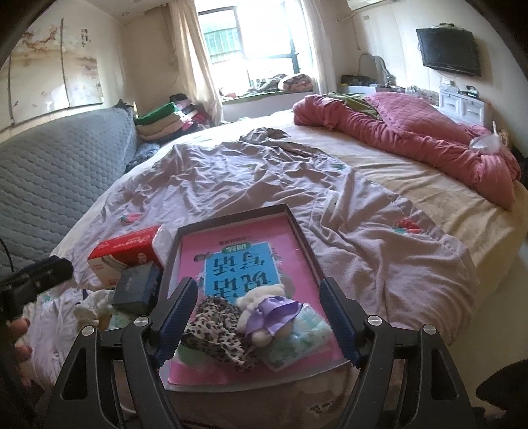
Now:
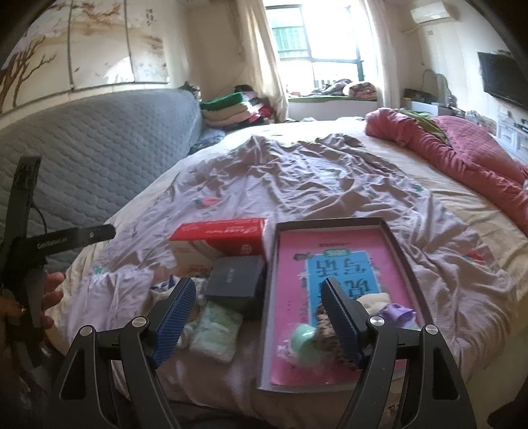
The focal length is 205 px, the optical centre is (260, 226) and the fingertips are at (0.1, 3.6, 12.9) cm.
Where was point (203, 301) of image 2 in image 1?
[112, 310]
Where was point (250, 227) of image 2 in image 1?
[145, 236]
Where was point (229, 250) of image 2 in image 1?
[131, 261]
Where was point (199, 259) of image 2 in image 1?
[113, 274]
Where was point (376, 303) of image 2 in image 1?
[261, 296]
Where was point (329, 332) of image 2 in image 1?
[186, 330]
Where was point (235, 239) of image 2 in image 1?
[133, 250]
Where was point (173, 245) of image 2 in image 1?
[91, 264]
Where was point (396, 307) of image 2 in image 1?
[276, 299]
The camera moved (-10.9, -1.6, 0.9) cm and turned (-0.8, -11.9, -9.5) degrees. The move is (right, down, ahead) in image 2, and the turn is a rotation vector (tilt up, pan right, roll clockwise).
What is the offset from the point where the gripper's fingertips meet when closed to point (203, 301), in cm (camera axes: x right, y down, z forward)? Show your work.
In image 1: (112, 310)
Lens distortion: too large to triangulate
Estimated depth ≈ 26.1 cm
Right of the camera ≈ -7.8 cm
Down from the camera ≈ 10.4 cm
From the fingertips = (right, down, depth) − fingertips = (-7.8, 10.4, 26.1) − (0.1, 3.6, 12.9) = (-7.9, 6.8, 13.2) cm
Between the fingers? no
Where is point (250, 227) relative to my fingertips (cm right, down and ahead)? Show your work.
In image 1: (145, 236)
Lens distortion: too large to triangulate
Estimated depth ≈ 32.2 cm
Right of the camera = (x − centre x) × depth ÷ focal length = (250 − 260) × 32.2 ÷ 205 = -1.6 cm
Down from the camera = (y − centre y) × depth ÷ focal length = (227 − 226) × 32.2 ÷ 205 = 0.2 cm
From the fingertips = (right, down, depth) − fingertips = (-1.6, 0.2, 32.2) − (0.1, 3.6, 12.9) = (-1.7, -3.4, 19.3) cm
Between the fingers? no
